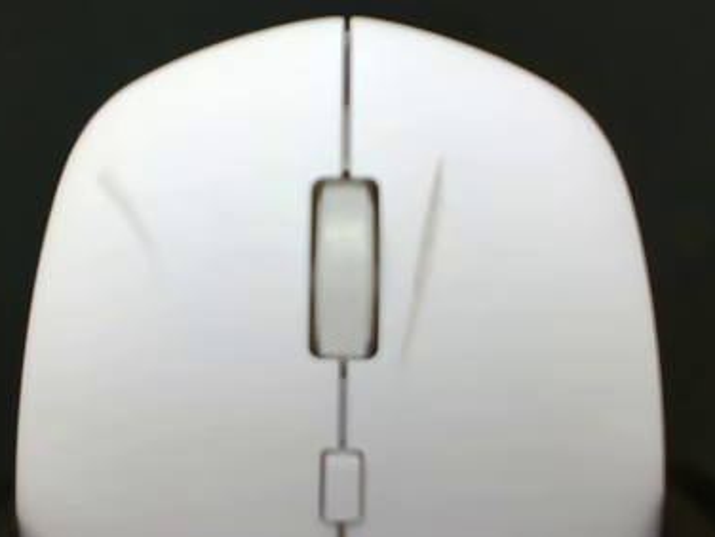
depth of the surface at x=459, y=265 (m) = 0.104
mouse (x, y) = x=341, y=324
